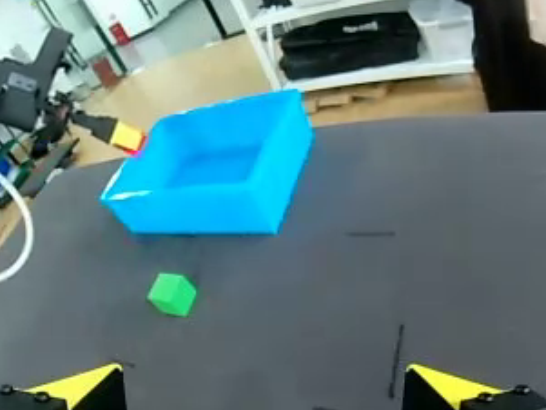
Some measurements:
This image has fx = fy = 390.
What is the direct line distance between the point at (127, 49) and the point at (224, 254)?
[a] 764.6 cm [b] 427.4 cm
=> b
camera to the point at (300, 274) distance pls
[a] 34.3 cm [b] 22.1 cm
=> a
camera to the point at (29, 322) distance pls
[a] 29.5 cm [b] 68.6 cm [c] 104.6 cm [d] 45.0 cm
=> d
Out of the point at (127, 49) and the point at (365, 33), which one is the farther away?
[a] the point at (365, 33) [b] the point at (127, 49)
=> b
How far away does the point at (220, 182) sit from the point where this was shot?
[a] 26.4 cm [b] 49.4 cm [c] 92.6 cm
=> b
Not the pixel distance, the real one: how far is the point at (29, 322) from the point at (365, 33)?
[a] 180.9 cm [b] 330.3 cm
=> a
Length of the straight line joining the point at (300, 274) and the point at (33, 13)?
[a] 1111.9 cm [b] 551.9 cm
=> b
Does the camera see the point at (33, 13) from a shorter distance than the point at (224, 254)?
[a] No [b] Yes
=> a
